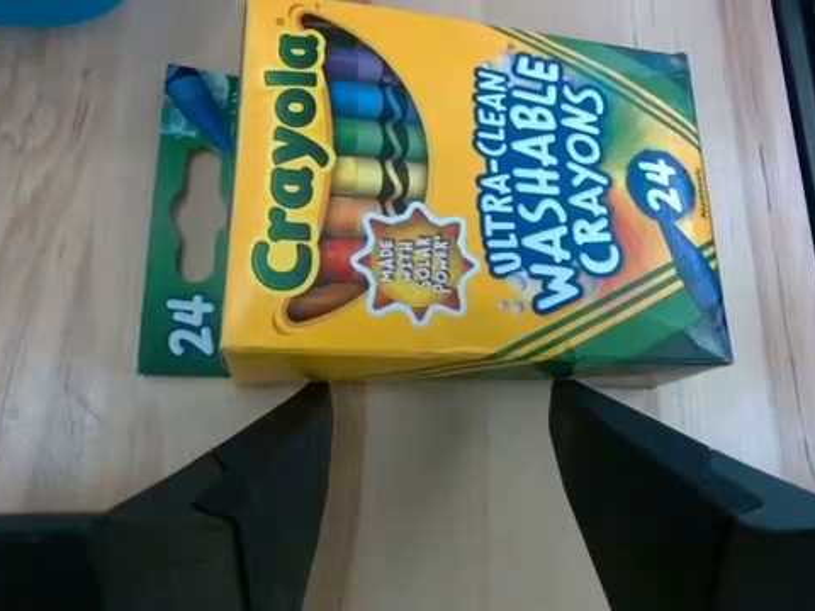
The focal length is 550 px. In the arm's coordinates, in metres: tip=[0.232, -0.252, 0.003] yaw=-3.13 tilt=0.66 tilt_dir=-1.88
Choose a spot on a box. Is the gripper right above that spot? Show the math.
Box: at (454, 187)
Going straight down, the gripper lands at: (425, 411)
Error right in the picture ≈ -0.003 m
Error up in the picture ≈ 0.038 m
Picture right, in the arm's axes = (cos(yaw), sin(yaw)) = (cos(-3.13), sin(-3.13)) = (-1.000, -0.012)
Picture up, in the arm's axes = (-sin(yaw), cos(yaw)) = (0.012, -1.000)
Move = error right * picture right + error up * picture up = -0.003 * (-1.000, -0.012) + 0.038 * (0.012, -1.000) = (0.003, -0.038) m
New position = tip + move = (0.232, -0.252) + (0.003, -0.038) = (0.235, -0.290) m
Distance to move = sqrt(0.003^2 + (-0.038)^2) = 0.038 m
Lined up (within 0.02 m)? 0.038 >= 0.02, so no
